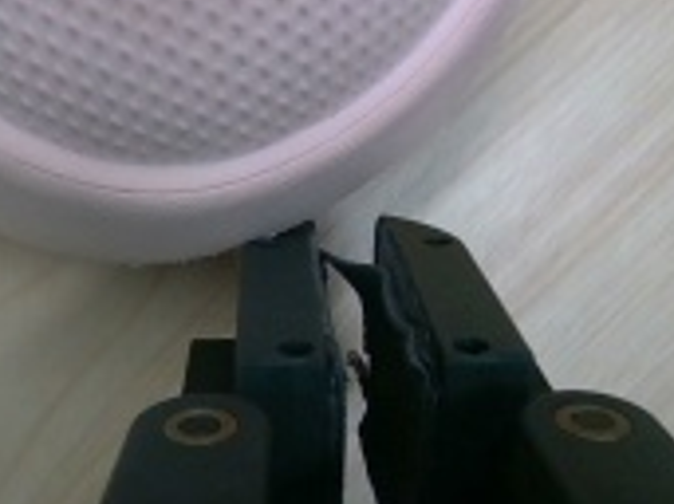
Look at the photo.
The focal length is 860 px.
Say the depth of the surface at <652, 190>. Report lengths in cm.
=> 12.8 centimeters
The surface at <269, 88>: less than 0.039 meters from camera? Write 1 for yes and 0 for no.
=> 0
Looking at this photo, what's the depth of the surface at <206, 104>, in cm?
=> 8.3 centimeters
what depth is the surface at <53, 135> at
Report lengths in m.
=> 0.079 meters
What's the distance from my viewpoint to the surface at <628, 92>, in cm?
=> 12.6 centimeters
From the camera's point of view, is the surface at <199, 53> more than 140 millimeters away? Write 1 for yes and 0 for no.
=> 0
